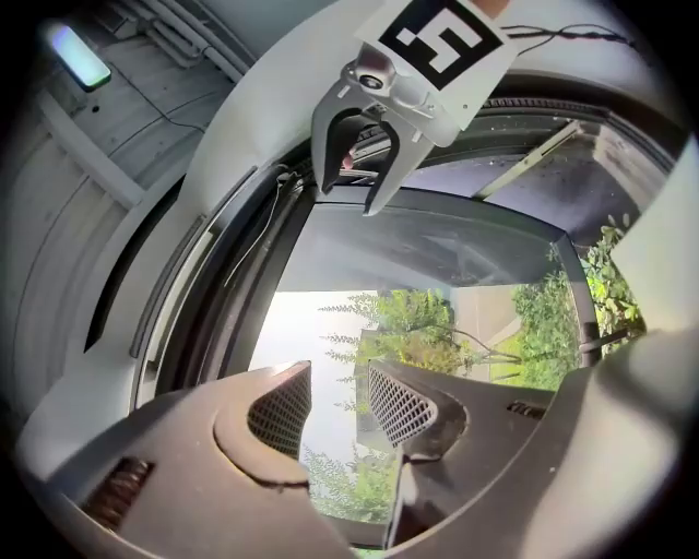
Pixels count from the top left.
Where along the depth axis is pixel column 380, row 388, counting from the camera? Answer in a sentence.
From the lens, pixel column 380, row 388 is about 9.0 centimetres away.

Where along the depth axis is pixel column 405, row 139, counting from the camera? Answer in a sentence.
The depth of pixel column 405, row 139 is 10.9 centimetres.

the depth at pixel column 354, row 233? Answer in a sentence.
Pixel column 354, row 233 has a depth from the camera of 36.1 centimetres.

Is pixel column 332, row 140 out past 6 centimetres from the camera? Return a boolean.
True

